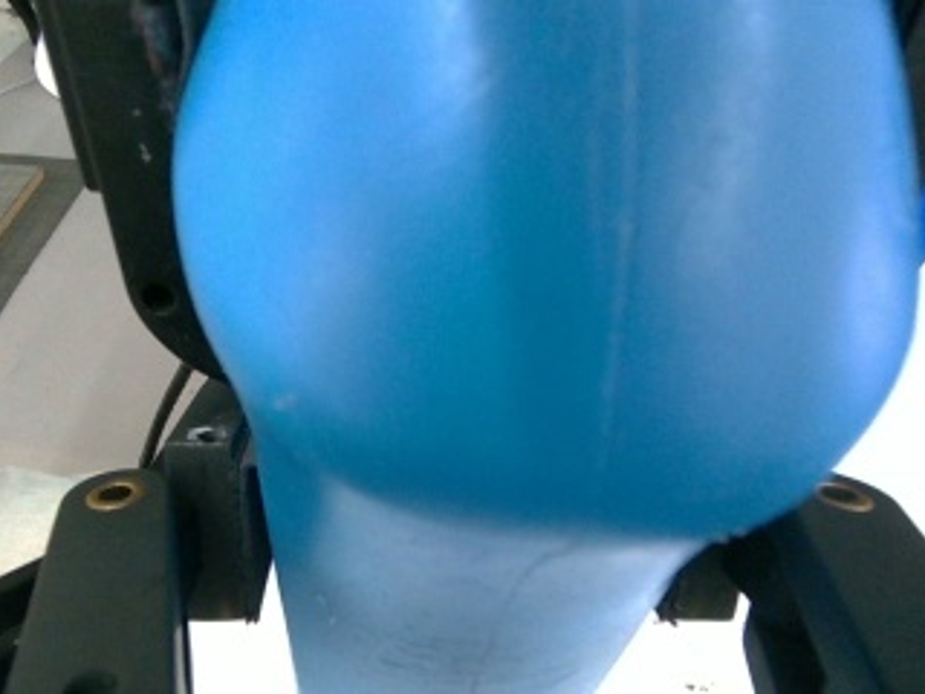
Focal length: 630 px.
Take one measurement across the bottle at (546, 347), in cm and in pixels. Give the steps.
True size ≈ 5.3 cm
Opposite edges: (215, 347), (906, 347)
Apparent size = 906 - 215 = 691 px
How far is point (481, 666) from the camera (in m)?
0.075
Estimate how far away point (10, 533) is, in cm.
40.8
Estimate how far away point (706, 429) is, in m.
0.045
